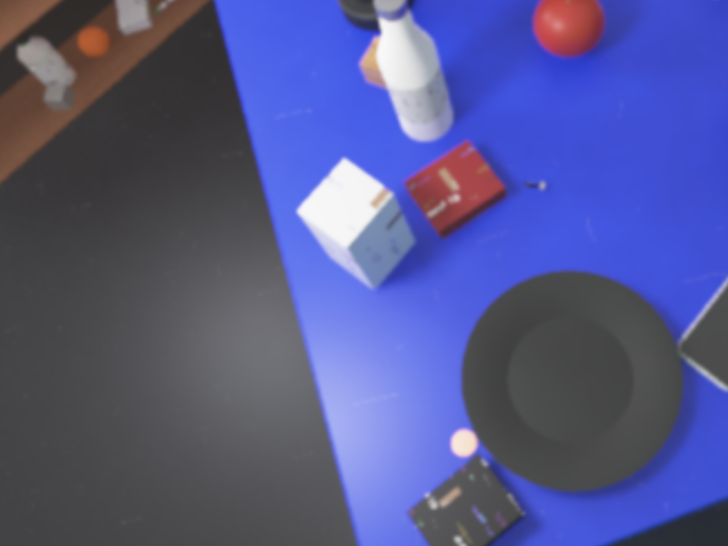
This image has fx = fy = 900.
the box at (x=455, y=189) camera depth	967 mm
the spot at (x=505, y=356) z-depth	916 mm
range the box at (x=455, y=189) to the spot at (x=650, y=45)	295 mm
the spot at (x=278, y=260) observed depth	1908 mm
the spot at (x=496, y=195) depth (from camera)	959 mm
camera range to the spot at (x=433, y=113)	971 mm
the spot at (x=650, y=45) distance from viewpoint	1003 mm
